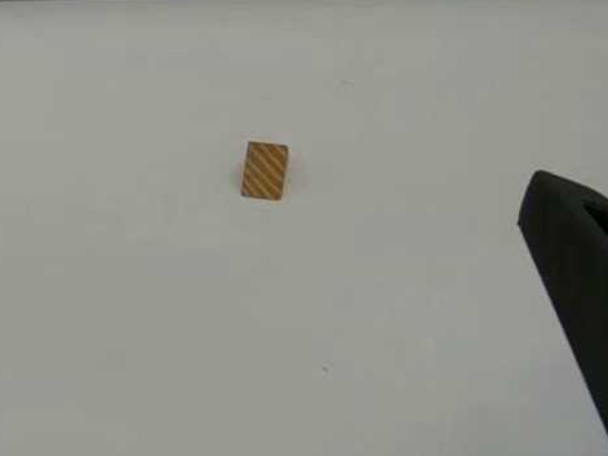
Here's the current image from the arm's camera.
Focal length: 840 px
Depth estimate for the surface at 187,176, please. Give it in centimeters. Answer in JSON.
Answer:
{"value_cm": 53.0}
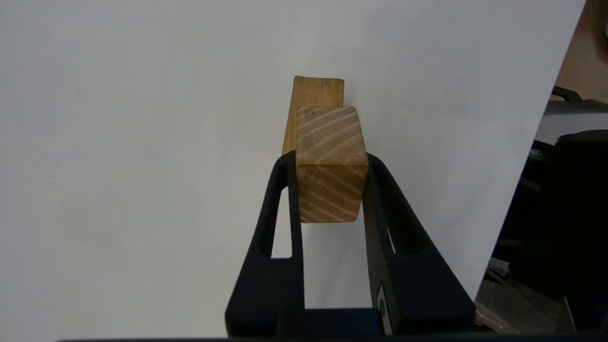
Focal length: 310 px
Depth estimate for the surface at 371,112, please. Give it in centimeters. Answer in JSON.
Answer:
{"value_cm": 21.4}
